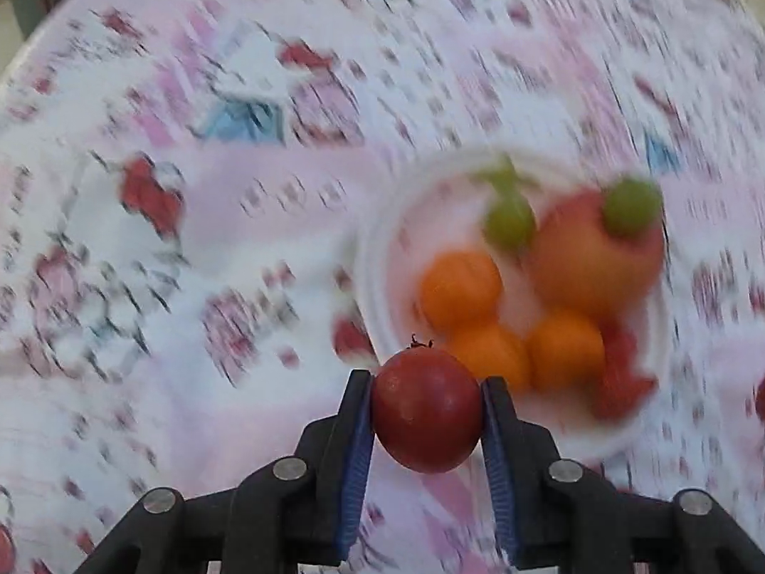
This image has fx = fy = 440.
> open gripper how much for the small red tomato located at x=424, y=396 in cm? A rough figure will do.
The small red tomato located at x=424, y=396: about 3 cm.
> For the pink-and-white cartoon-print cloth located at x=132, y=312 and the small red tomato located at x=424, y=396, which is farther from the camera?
The pink-and-white cartoon-print cloth.
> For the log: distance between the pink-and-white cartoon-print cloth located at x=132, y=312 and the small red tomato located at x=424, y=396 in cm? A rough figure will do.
17 cm
